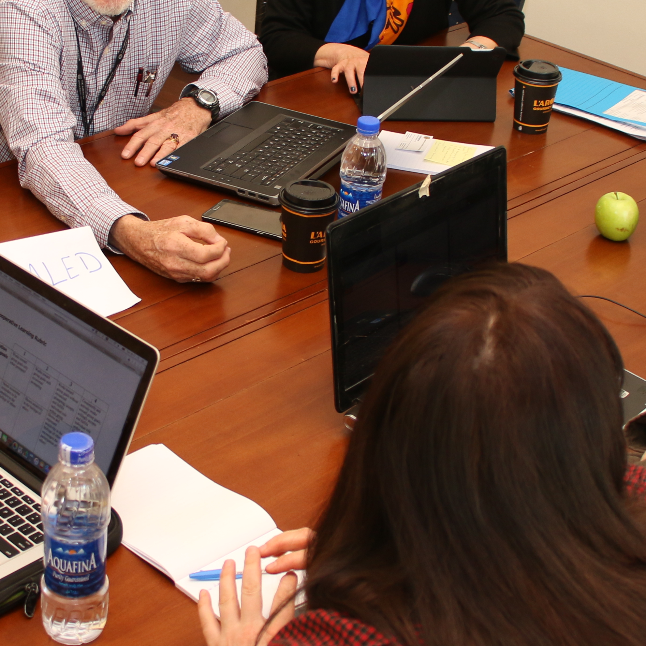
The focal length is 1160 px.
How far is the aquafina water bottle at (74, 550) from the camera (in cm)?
121.8
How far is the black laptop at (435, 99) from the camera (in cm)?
254.7
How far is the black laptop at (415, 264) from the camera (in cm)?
163.2
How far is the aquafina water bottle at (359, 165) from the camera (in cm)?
212.1
